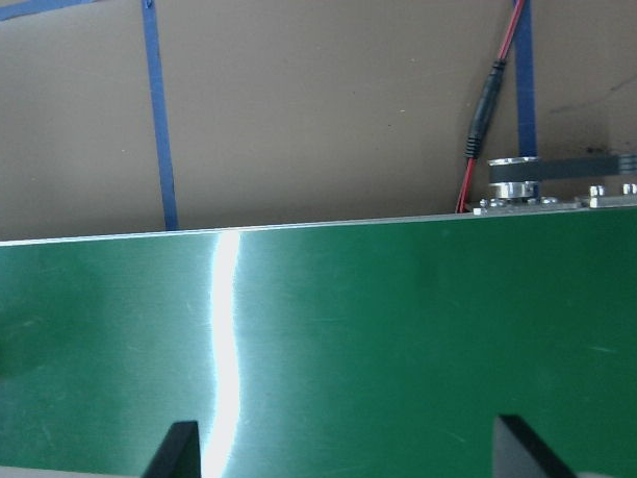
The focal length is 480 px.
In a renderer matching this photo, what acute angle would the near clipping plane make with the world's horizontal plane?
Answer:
12°
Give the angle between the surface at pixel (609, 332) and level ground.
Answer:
1°
